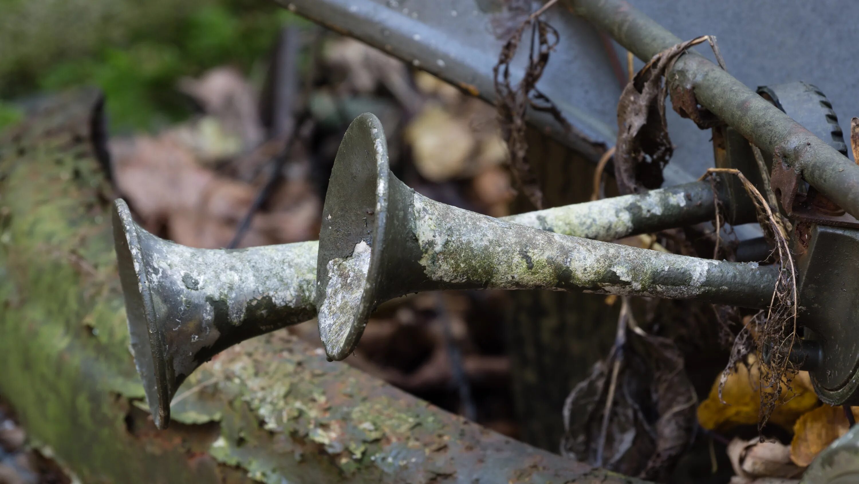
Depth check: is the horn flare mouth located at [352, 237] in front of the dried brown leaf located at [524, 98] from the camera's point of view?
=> Yes
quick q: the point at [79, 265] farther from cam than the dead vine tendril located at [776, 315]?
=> Yes
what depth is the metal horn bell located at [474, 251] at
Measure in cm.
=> 39.2 cm
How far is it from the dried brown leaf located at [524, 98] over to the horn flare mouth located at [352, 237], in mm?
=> 166 mm
